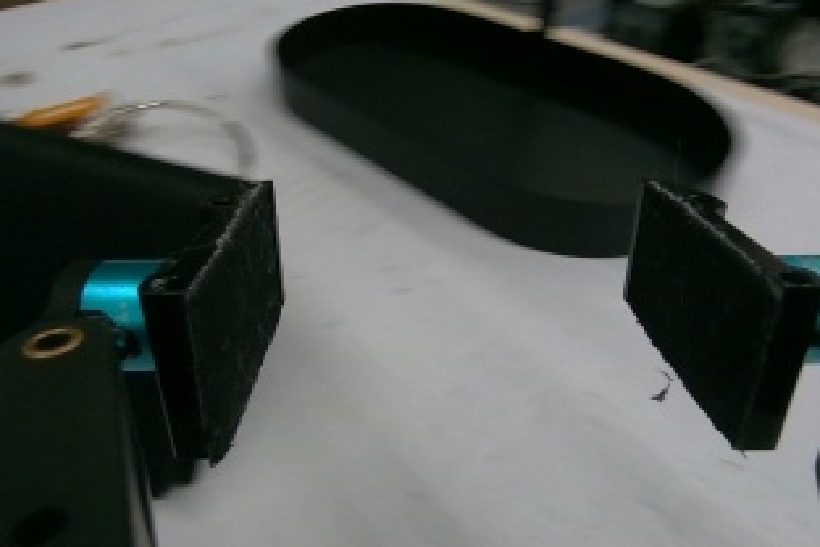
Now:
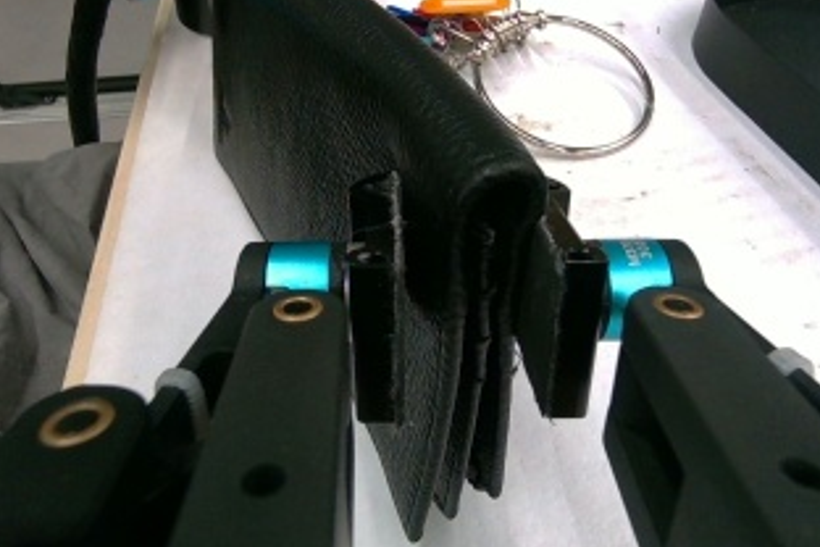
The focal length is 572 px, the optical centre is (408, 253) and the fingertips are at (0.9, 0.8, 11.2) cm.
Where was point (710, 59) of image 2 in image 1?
[299, 104]
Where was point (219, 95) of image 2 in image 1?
out of view
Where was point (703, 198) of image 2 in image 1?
[300, 208]
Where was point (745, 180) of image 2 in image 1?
[329, 185]
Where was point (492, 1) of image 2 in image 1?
[86, 104]
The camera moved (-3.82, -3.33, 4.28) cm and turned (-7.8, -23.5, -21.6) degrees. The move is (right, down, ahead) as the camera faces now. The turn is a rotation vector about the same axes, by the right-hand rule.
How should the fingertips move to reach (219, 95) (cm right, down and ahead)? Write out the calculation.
In image 1: out of view, so can't triangulate
Depth by eye ≈ 21.7 cm
Right of the camera = (x - centre x) × depth / focal length = (219 - 408) × 21.7 / 572 = -7.2 cm
Down from the camera = (y - centre y) × depth / focal length = (95 - 253) × 21.7 / 572 = -6.0 cm
From the fingertips = (right, down, depth) - fingertips = (-7.2, -6.0, 21.7) - (0.9, 0.8, 11.2) = (-8.1, -6.8, 10.5) cm
Would closing now pinch that exact spot? no
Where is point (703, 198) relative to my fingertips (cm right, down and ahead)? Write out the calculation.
In image 1: (300, 208)
Lens distortion: small
Without the rotation = (300, 208) rotated by (7.8, 23.5, 21.6) degrees = (574, 135)
Parallax in x = 574 - 703 = -129 px
Pixels from centre = 574 - 408 = 166 px
Depth = (focal length × move right - pixels from centre × move ahead) / parallax = (572 × (-3.82) - 166 × 4.28) / (-129) = (-2185.04 - 710.48) / (-129) = -2895.52 / (-129) = 22.4 cm
Right of the camera = (x - centre x) × depth / focal length = (703 - 408) × 22.4 / 572 = 11.6 cm
Down from the camera = (y - centre y) × depth / focal length = (198 - 253) × 22.4 / 572 = -2.2 cm
From the fingertips = (right, down, depth) - fingertips = (11.6, -2.2, 22.4) - (0.9, 0.8, 11.2) = (10.7, -3.0, 11.2) cm
Would closing now pinch that exact spot? no
